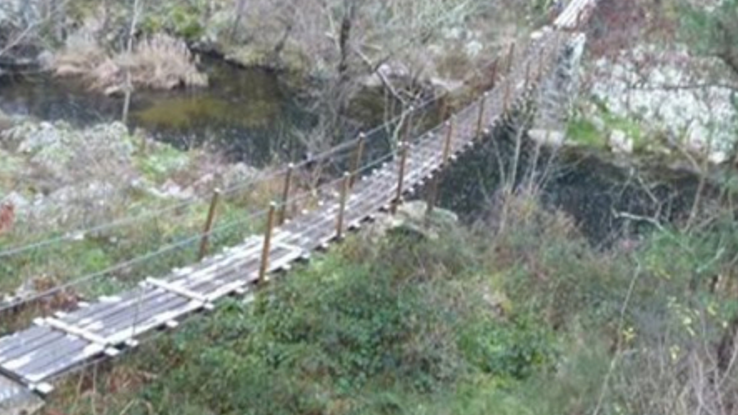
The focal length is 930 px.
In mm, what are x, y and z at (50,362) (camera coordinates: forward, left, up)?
(5496, 1921, -937)

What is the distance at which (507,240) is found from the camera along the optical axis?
36.2 ft

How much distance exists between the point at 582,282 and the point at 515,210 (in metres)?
1.94

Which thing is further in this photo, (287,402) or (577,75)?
(577,75)

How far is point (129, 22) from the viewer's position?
65.2 feet

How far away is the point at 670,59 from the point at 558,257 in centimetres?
955

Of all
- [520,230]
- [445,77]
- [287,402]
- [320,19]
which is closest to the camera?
[287,402]

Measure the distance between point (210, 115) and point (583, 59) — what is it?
7.28 meters

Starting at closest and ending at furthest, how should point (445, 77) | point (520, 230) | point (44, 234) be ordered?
point (44, 234)
point (520, 230)
point (445, 77)

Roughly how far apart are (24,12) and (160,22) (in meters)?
3.05

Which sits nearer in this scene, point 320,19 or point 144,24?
point 320,19

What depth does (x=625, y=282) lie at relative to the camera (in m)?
10.5

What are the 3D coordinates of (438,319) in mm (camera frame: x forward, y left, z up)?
(8724, -644, -1035)

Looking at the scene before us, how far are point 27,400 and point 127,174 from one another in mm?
6923

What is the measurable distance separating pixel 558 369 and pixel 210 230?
3.49 metres

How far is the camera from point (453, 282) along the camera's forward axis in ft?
31.8

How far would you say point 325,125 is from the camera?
13687mm

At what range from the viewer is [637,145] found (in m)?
17.1

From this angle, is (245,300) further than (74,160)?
No

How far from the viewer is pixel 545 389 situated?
8.33 meters

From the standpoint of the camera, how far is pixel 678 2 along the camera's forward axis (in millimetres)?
8230

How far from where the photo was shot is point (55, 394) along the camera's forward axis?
6.07 meters

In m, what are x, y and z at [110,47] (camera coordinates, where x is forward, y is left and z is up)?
(19.16, 5.46, 3.38)
